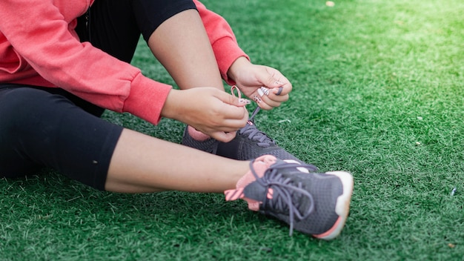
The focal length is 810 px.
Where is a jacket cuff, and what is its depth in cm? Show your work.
Location: (147, 98)
Opposite edges: (142, 119), (150, 79)
Span in pixels = √((150 − 142)² + (119 − 79)²) = 41 px
Physical span ≈ 6.9 cm
Distance = focal length × physical span / span in pixels = 810 × 6.9 / 41 = 136.3 cm
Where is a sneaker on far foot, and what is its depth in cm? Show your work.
Location: (239, 144)
Opposite edges: (183, 139), (316, 168)
Span in pixels = √((316 − 183)² + (168 − 139)²) = 136 px
Physical span ≈ 26.2 cm
Distance = focal length × physical span / span in pixels = 810 × 26.2 / 136 = 156.0 cm
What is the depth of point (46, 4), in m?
1.39
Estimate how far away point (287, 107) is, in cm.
193.6
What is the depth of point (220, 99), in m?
1.38
